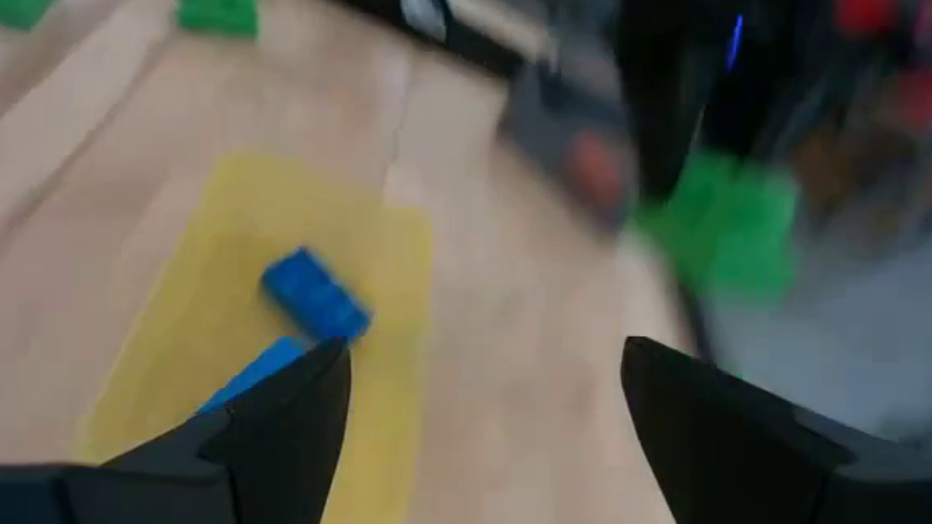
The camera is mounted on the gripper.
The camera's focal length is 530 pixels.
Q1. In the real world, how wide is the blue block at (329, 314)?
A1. Approximately 3.2 cm.

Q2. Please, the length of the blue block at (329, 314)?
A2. It's 6.2 cm long.

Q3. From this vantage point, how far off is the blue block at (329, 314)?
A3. Maybe 29.9 cm.

